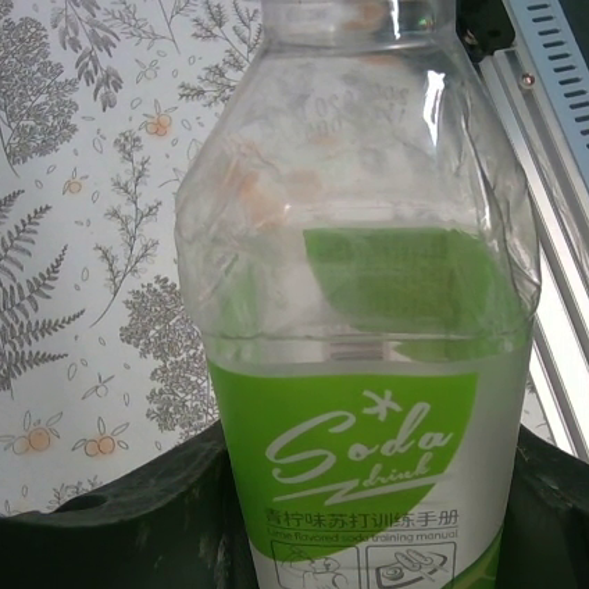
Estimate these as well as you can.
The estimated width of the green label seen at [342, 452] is 1.4 in.
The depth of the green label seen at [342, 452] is 3.2 in.
